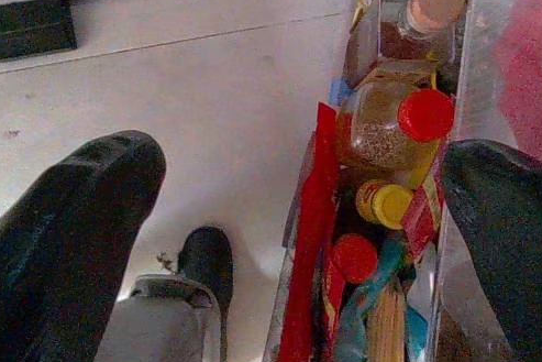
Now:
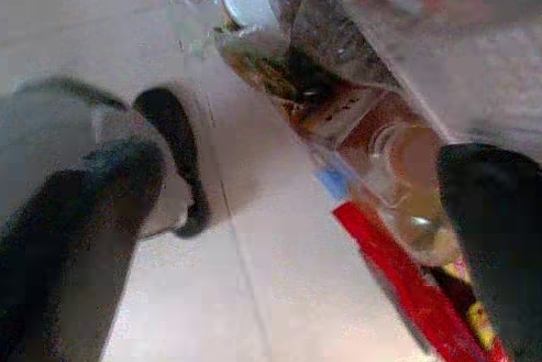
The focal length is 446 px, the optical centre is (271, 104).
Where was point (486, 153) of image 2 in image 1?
on the gripper
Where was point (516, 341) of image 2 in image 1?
on the gripper
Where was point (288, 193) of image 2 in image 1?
hidden
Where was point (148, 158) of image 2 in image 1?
on the gripper
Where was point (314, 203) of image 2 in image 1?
hidden
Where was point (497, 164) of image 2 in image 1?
on the gripper
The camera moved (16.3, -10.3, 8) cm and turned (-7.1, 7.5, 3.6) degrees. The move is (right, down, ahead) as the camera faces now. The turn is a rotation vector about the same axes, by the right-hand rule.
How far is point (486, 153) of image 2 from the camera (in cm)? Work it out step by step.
Match in image 1: it moves with the camera, so can't triangulate
Estimated depth ≈ 8.9 cm
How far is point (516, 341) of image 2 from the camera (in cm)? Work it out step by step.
Match in image 1: it moves with the camera, so can't triangulate
Estimated depth ≈ 7.6 cm
